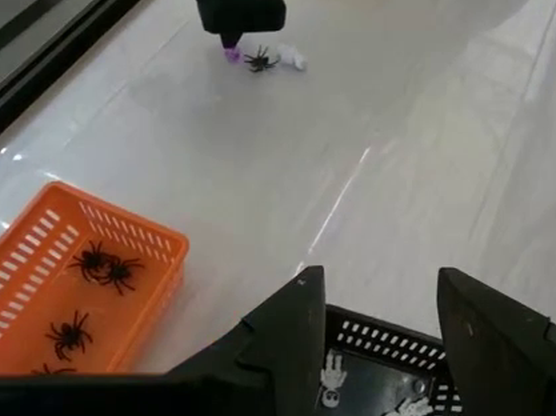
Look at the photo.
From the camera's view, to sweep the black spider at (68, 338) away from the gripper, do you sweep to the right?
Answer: no
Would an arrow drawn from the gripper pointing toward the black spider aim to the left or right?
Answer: left
